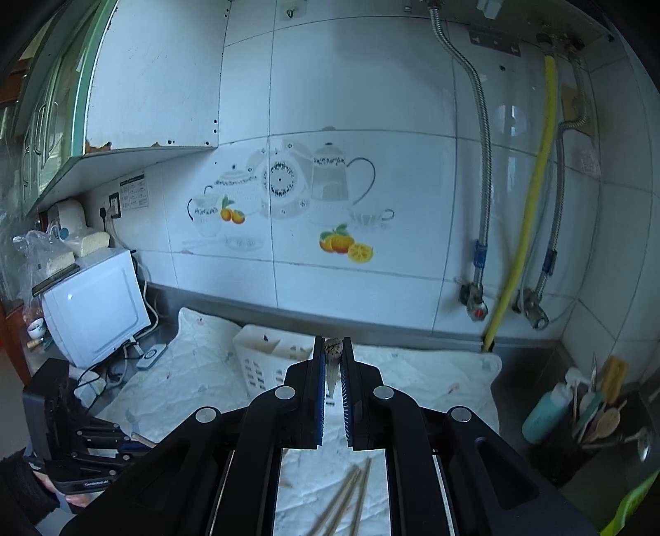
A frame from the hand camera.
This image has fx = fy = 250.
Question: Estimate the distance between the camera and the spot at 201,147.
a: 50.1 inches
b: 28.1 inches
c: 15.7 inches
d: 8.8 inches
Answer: c

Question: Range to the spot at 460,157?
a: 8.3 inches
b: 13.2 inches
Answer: b

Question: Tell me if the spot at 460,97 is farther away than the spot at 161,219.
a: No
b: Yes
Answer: a

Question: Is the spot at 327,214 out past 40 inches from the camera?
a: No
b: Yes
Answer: a

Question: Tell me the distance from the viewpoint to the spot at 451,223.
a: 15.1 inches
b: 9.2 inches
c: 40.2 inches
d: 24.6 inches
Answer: a

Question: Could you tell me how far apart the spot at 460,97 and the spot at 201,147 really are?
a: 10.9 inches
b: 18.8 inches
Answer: b

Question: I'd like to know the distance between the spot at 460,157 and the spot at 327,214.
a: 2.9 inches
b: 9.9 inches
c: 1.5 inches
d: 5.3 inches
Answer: b

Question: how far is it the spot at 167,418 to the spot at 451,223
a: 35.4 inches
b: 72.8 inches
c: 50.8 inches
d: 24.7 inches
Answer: d

